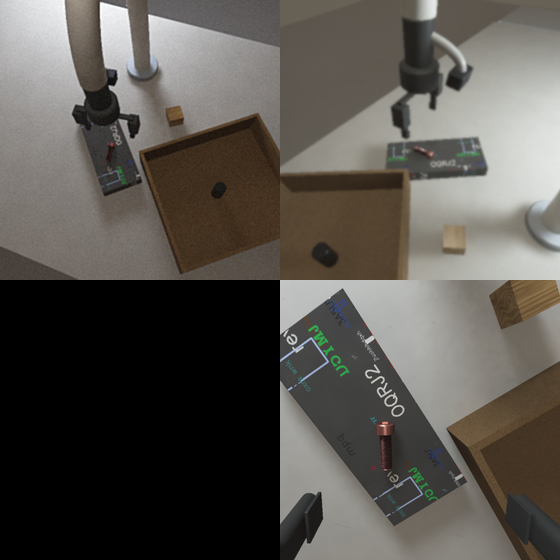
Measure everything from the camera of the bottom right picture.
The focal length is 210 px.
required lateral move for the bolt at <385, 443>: Left.
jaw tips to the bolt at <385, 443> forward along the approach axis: 10.1 cm.
